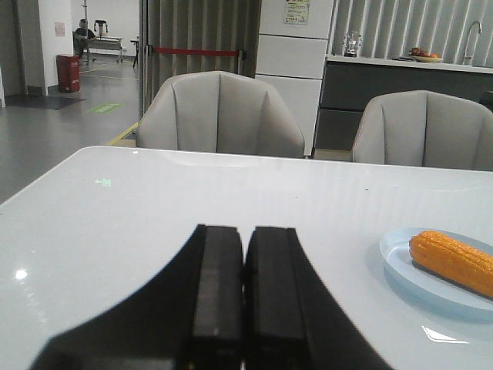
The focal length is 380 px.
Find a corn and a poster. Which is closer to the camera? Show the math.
Corn: at (454, 260), depth: about 46.4 cm
Poster: at (298, 17), depth: about 289.9 cm
Depths: 46.4 < 289.9
Closer to the camera: corn
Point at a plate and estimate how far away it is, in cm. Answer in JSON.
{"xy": [435, 290], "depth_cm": 45.1}
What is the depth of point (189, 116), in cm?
113.9
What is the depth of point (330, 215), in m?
0.62
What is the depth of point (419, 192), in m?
0.76
